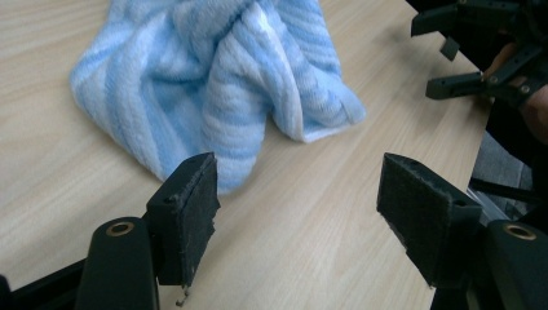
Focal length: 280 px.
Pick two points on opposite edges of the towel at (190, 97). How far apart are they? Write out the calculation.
Physical size ~ 16.9 cm
Endpoints: (74, 97), (357, 97)
Size in pixels = 357 - 74 = 283 px
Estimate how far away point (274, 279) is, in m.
0.157
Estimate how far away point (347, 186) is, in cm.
20.5
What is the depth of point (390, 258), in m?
0.193
